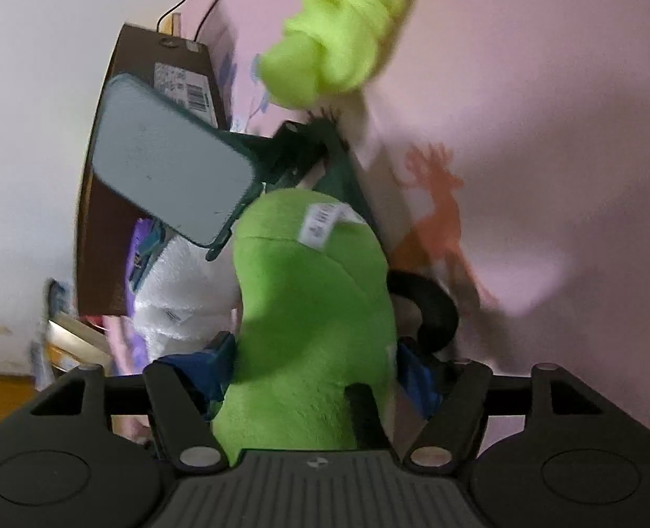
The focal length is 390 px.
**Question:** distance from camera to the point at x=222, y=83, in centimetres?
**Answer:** The point at x=222, y=83 sits about 35.3 cm away.

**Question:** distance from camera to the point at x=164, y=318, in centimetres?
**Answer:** The point at x=164, y=318 sits about 23.8 cm away.

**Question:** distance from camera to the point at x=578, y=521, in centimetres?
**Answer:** The point at x=578, y=521 sits about 3.8 cm away.

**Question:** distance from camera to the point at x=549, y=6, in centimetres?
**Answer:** The point at x=549, y=6 sits about 10.7 cm away.

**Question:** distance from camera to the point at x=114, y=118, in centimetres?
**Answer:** The point at x=114, y=118 sits about 15.7 cm away.

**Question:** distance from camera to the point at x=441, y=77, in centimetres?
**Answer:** The point at x=441, y=77 sits about 15.1 cm away.

